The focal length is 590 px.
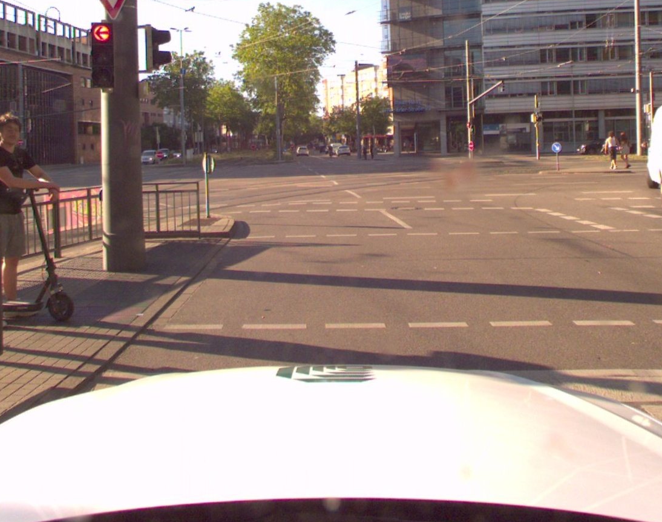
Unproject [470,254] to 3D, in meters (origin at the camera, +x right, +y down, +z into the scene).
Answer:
(1.94, -0.12, 8.39)

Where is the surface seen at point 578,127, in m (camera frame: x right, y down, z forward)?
(26.99, -14.38, 63.17)

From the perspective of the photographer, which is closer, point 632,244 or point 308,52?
point 632,244

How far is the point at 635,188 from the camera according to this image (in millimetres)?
18240

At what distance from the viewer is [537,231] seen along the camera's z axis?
10.3m

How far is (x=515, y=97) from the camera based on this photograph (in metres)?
57.8

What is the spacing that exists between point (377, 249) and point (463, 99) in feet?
183

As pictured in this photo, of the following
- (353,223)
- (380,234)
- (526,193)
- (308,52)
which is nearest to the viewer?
(380,234)

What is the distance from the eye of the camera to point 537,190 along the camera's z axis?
18.3 m

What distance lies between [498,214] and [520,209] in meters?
1.27

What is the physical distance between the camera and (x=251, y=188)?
895 inches

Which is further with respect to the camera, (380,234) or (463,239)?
(380,234)

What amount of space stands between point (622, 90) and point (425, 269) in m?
59.0

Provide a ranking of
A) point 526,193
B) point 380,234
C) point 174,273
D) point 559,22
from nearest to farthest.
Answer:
1. point 174,273
2. point 380,234
3. point 526,193
4. point 559,22

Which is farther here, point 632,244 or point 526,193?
point 526,193

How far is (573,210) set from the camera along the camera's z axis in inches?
525

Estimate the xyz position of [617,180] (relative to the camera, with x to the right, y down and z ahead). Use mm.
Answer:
(10261, -2874, 21164)

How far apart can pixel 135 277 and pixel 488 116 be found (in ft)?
194

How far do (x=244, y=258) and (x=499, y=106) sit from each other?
5544cm

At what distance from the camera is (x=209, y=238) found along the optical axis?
10076 mm

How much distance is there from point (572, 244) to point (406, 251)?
8.47 feet

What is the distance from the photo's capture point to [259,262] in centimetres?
801

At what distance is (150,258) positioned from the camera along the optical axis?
8.29m
